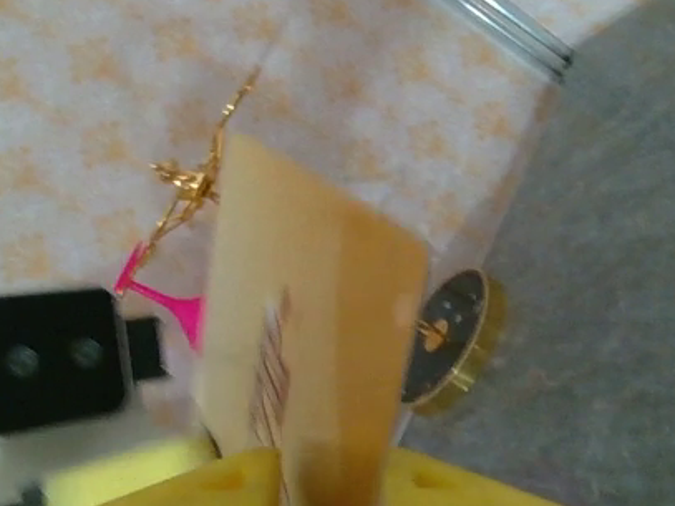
<question>Report the depth value at the point at (x=652, y=471). Measure in cm. Reply in plain English.</question>
<answer>Roughly 35.8 cm.</answer>
<question>From the camera's point of view, is the point at (x=50, y=0) more than 28 cm away?</question>
<answer>yes</answer>
<question>Find the depth of the point at (x=83, y=296). Measure in cm. Reply in plain English.</question>
<answer>The camera is 20.3 cm from the point at (x=83, y=296).</answer>
<question>Please tell me the depth of the point at (x=441, y=113) as seen from the camera. Measure in cm. Reply in plain English.</question>
<answer>The depth is 80.2 cm.</answer>
<question>Give me the range from the camera to the point at (x=199, y=496). Measure in cm. Reply in plain English.</question>
<answer>The point at (x=199, y=496) sits about 7.5 cm away.</answer>
<question>For this image, determine the depth of the point at (x=617, y=58). Measure in cm. Reply in plain English.</question>
<answer>Close to 66.4 cm.</answer>
